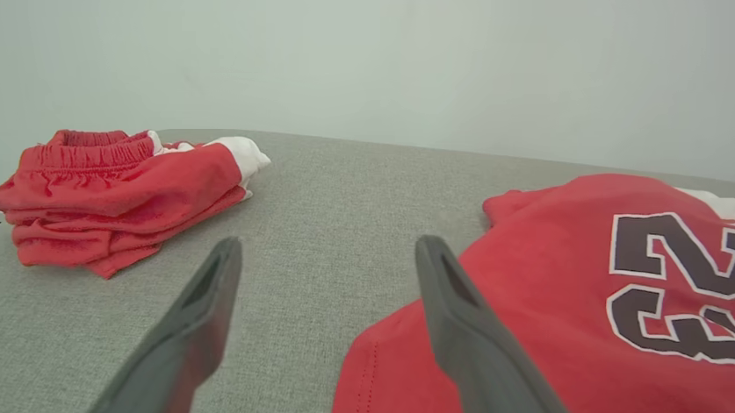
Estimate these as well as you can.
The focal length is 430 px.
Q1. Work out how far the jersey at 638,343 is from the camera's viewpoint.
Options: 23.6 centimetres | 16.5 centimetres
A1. 23.6 centimetres

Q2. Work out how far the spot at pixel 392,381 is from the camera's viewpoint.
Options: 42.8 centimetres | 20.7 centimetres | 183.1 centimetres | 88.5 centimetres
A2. 20.7 centimetres

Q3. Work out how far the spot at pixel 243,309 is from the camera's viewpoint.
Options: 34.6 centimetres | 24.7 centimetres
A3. 24.7 centimetres

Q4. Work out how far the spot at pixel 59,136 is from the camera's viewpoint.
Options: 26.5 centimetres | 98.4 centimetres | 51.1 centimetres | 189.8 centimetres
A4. 26.5 centimetres

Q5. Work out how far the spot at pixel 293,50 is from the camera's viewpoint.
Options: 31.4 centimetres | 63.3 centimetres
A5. 63.3 centimetres

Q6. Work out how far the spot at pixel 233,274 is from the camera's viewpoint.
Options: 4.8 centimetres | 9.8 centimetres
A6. 9.8 centimetres

